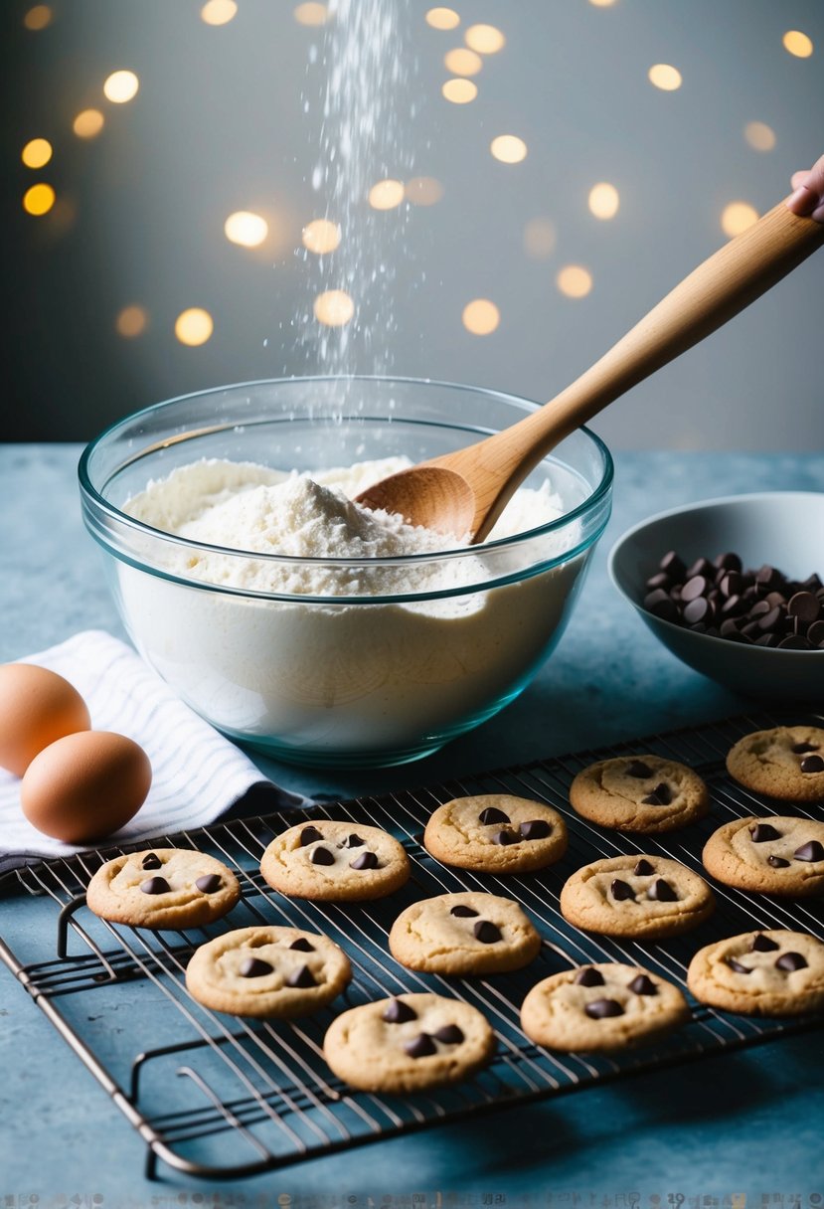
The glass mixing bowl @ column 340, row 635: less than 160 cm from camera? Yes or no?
Yes.
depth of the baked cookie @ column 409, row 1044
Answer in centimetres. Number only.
70.2
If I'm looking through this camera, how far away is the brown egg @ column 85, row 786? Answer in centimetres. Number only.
84.0
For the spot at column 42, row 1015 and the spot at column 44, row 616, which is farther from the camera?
spot at column 44, row 616
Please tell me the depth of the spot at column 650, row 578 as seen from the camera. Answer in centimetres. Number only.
103.8
